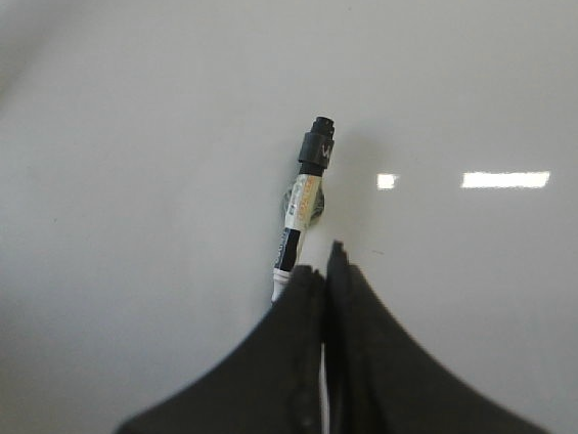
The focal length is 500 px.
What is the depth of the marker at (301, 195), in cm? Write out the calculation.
Real size ≈ 12.3 cm
Opposite edges: (273, 288), (326, 118)
Size in pixels = √((326 − 273)² + (288 − 118)²) = 178 px
Depth = focal length × real size ÷ size in pixels = 500 × 12.3 ÷ 178 = 34.6 cm
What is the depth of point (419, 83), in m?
0.375
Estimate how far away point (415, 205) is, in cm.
36.4
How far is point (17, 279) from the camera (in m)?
0.374
